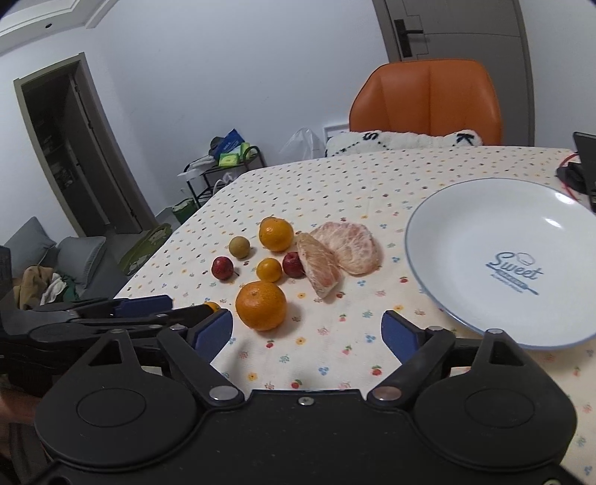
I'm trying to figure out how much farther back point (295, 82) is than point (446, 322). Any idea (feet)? 4.5 ft.
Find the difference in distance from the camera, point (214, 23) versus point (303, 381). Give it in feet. 3.9 ft.
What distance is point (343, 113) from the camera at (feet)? 5.2 ft.
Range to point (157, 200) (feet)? 8.5 ft.
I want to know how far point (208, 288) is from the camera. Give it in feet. 1.0 ft.
